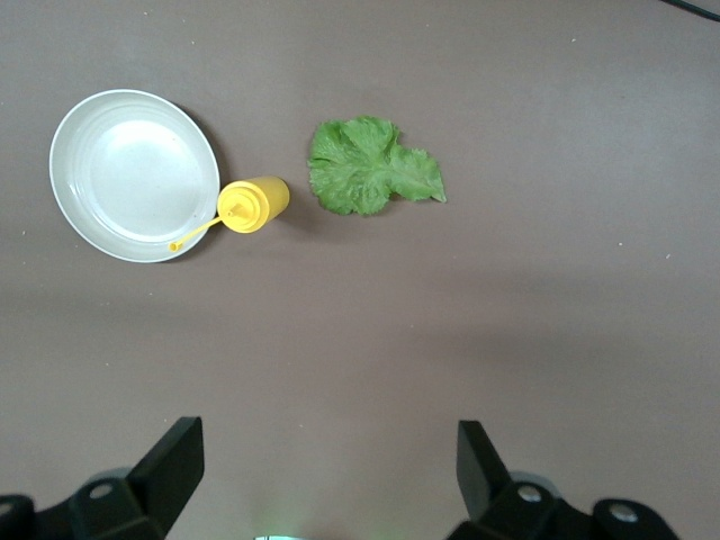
Input: Along the viewing direction, how far away is the green lettuce leaf in inches?
Output: 20.1 inches.
Input: Not the length, the width: how wide is the green lettuce leaf in inches?
Output: 5.6 inches.
Input: Let me know the depth of the yellow squeeze bottle. [inches]
Output: 15.3 inches.
Input: What is the distance between the camera and the beige-white plate in inches?
Output: 20.5 inches.
